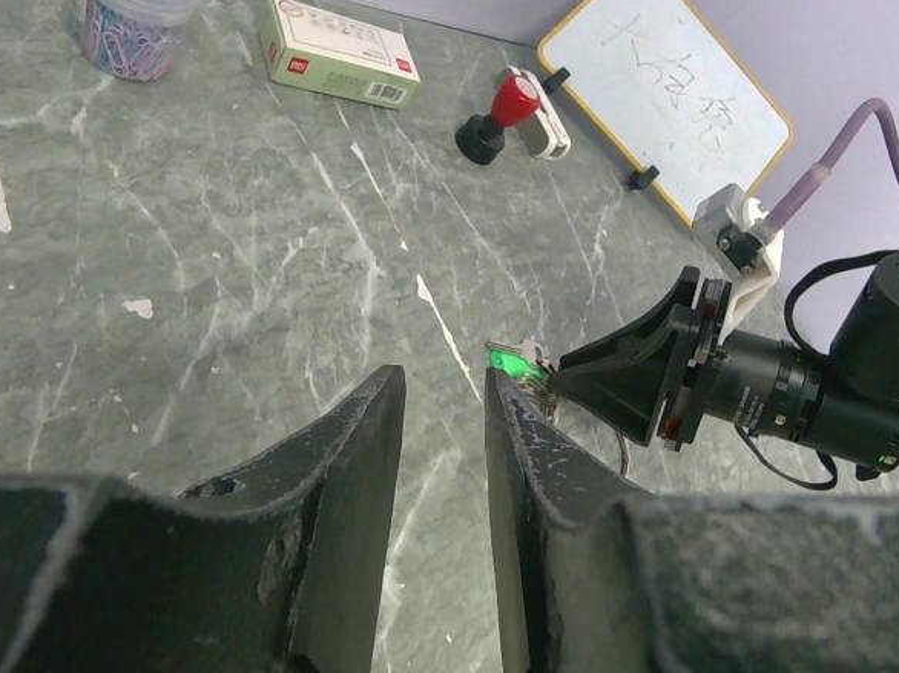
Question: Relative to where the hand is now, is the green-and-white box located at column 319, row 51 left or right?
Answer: To center on the green-and-white box located at column 319, row 51, the arm must translate left.

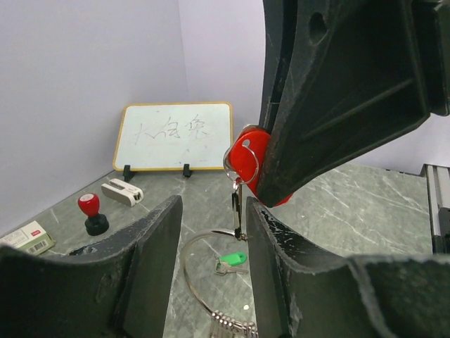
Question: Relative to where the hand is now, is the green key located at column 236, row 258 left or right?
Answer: To center on the green key located at column 236, row 258, the arm must translate right.

